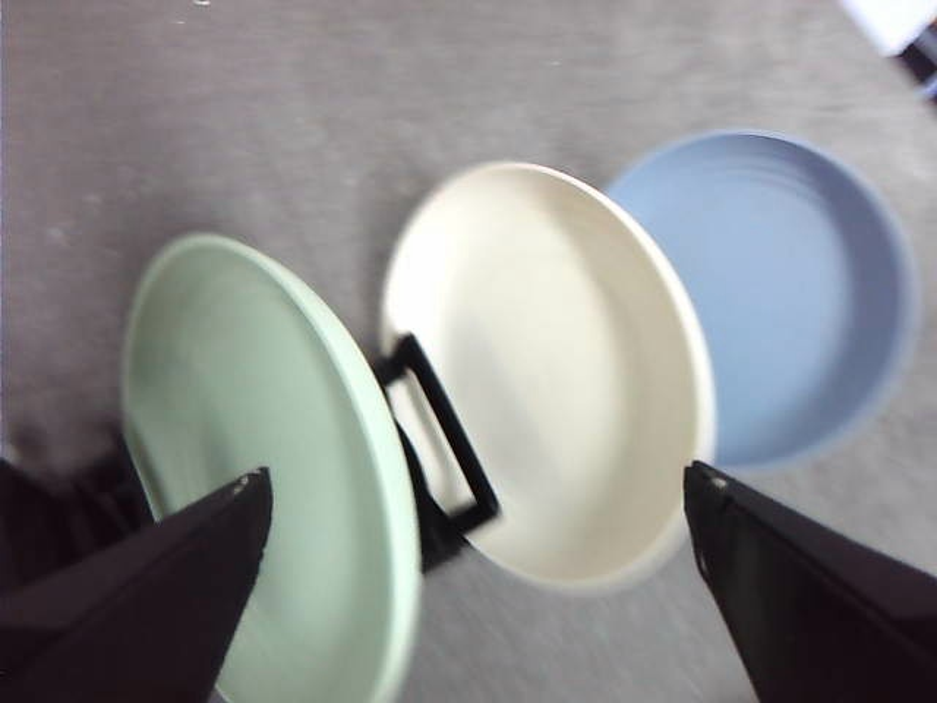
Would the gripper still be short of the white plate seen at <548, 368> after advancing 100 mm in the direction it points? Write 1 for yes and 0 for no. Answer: 1
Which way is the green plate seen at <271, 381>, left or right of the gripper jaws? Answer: left
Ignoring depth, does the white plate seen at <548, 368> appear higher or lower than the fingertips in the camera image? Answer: higher
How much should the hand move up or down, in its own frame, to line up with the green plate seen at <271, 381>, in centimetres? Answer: down: 3
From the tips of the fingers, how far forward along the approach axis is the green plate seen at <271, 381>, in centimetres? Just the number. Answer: 14
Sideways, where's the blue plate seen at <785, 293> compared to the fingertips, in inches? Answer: right: 7
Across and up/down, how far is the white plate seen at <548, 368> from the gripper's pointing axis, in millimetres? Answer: right: 34; down: 53
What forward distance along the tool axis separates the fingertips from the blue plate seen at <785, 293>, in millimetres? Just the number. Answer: 274
